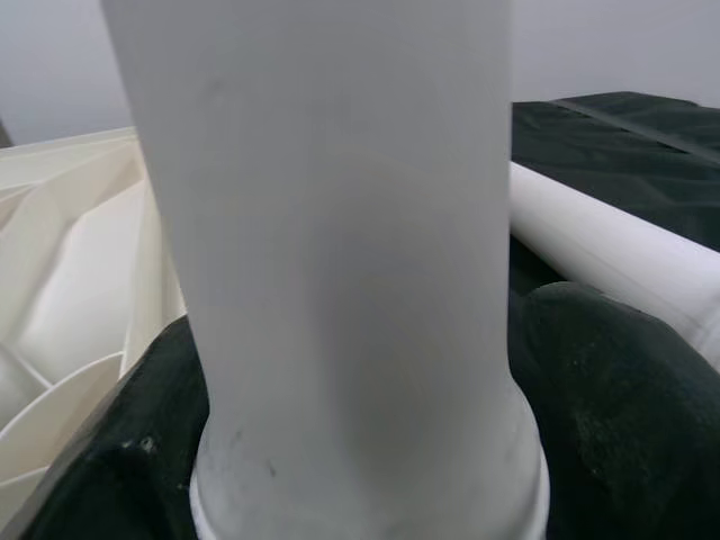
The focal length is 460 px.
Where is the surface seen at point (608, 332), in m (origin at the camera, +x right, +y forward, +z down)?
(0.038, 0.068, 0.010)

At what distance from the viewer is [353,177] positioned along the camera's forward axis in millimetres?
48

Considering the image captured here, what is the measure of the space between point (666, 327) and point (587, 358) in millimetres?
15

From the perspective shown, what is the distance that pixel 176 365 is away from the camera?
0.066 meters

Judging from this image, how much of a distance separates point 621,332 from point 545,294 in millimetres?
14

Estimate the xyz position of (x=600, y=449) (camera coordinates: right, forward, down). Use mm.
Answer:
(34, 65, 27)

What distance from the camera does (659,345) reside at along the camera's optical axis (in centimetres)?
6.7

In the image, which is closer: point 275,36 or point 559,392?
point 275,36

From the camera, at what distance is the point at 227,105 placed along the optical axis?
0.048 metres

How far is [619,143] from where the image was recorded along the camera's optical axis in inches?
12.62

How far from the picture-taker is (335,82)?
0.045m

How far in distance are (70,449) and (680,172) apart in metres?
0.311

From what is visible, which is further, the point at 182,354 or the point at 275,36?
the point at 182,354

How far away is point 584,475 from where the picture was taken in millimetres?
66

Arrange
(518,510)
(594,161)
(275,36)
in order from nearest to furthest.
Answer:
1. (275,36)
2. (518,510)
3. (594,161)

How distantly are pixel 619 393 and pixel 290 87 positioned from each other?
61 millimetres

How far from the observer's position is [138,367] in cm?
7.1

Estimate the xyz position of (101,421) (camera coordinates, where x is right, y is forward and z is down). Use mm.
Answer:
(-35, 61, 21)

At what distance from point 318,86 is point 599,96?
1.577 ft

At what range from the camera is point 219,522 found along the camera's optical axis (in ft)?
0.198

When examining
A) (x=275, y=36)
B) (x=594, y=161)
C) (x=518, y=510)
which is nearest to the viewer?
(x=275, y=36)

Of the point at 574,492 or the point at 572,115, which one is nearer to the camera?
the point at 574,492

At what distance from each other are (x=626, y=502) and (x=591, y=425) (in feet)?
0.035
